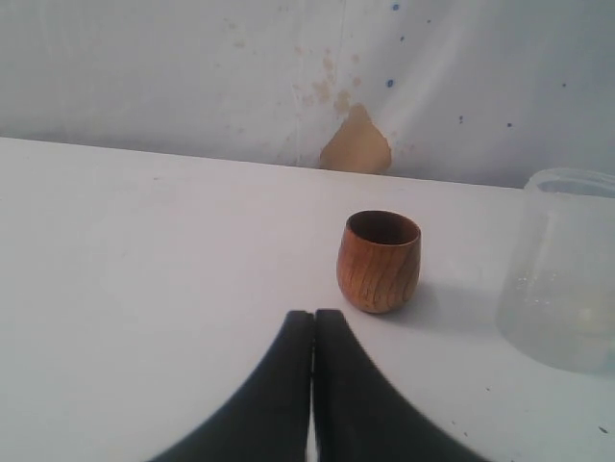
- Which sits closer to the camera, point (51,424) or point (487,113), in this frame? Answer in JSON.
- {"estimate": "point (51,424)"}
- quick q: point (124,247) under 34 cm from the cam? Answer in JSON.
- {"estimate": false}
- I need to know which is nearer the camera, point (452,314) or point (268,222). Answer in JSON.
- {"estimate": "point (452,314)"}
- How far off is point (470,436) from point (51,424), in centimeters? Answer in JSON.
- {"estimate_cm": 27.9}
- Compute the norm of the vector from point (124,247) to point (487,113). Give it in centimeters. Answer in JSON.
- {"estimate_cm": 54.7}
